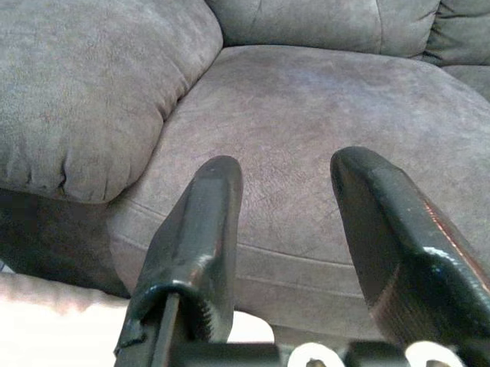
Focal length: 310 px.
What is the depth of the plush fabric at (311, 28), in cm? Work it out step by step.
Real size ≈ 42.2 cm
Edge pixels: (222, 28), (429, 28)
Apparent size = 429 − 222 = 207 px
Depth = focal length × real size ÷ apparent size = 310 × 42.2 ÷ 207 = 63.2 cm
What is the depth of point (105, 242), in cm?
35.2
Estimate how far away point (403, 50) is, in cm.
63.7
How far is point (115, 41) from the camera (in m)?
0.33
